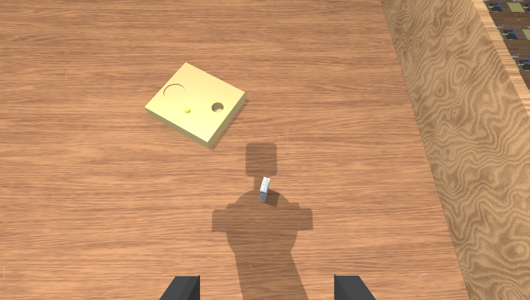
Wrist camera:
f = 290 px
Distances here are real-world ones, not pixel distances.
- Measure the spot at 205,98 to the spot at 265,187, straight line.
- 220 millimeters.
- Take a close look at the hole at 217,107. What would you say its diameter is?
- 23 millimeters.
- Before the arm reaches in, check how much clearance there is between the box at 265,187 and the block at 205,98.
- 124 millimeters.
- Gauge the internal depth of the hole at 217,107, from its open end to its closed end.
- 22 millimeters.
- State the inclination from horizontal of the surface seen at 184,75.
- 0 degrees.
